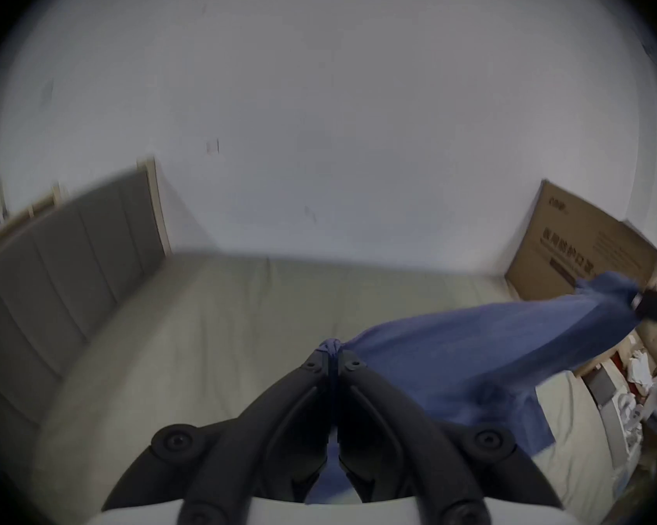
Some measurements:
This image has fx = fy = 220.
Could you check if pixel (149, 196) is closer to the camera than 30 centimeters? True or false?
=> False
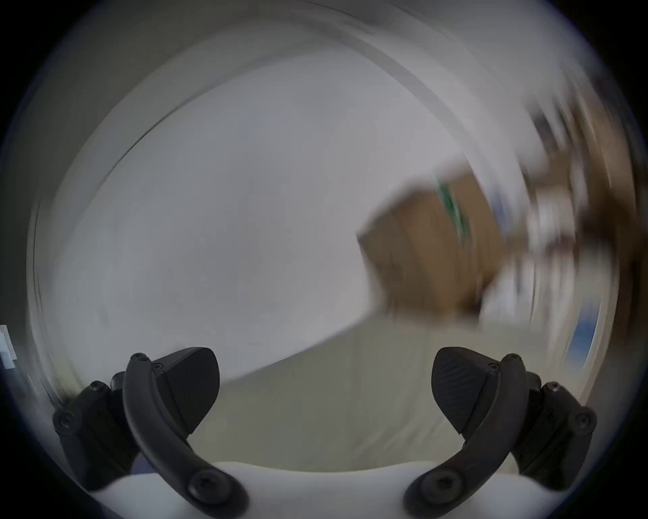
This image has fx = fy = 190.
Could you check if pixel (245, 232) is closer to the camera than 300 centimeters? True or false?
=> True
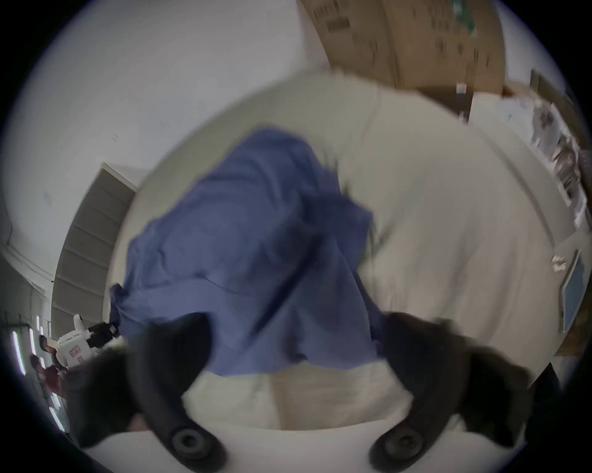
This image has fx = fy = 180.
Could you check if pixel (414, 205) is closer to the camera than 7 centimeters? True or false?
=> False
